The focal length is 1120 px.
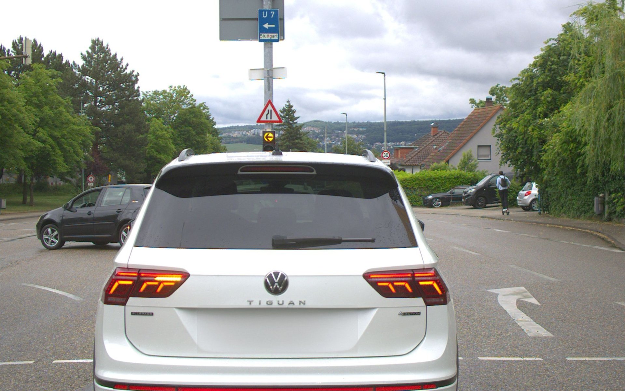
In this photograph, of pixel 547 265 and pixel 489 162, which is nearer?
pixel 547 265

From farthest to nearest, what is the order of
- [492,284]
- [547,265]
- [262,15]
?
[262,15], [547,265], [492,284]

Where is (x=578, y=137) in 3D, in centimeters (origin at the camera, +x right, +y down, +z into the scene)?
(944, -189, 3928)

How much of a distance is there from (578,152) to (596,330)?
28.7m

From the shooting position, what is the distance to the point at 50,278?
17.6 m

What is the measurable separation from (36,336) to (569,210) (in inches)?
1429

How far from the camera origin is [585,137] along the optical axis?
3922 cm

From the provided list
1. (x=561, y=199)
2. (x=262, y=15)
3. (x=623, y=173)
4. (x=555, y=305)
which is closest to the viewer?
(x=555, y=305)

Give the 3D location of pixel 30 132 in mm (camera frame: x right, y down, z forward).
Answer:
(-17801, -3742, 70884)

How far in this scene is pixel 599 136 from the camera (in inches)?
1293

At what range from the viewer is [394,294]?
4.96 m

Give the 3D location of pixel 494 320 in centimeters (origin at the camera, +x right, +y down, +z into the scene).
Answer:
(200, 139, 1210)

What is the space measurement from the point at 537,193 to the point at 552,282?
126 ft

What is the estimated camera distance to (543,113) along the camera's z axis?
1815 inches

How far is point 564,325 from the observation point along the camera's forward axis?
38.5 feet

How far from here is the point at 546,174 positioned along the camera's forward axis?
154ft

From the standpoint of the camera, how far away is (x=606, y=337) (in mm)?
10859

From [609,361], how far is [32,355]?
4.98 meters

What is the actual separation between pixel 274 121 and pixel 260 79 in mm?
1372

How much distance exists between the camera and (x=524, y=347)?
1017cm

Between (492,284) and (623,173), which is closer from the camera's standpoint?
(492,284)

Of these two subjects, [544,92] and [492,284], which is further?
[544,92]

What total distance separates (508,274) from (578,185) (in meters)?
25.8
